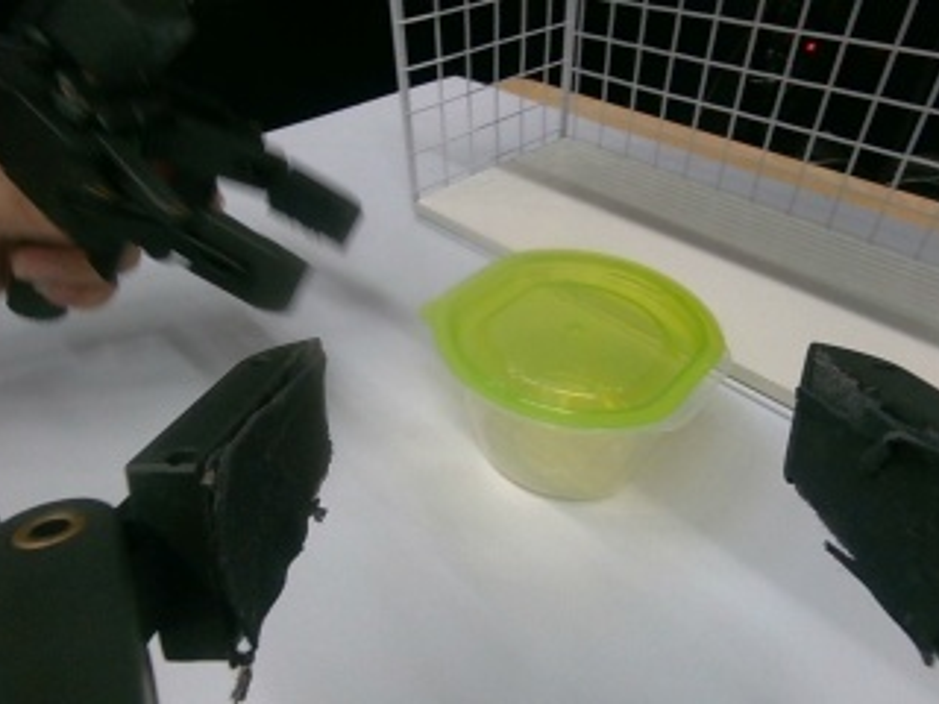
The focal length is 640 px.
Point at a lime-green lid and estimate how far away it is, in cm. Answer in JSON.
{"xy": [576, 335], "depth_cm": 25.2}
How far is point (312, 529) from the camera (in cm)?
24.6
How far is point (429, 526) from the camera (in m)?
0.247
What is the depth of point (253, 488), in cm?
7.3
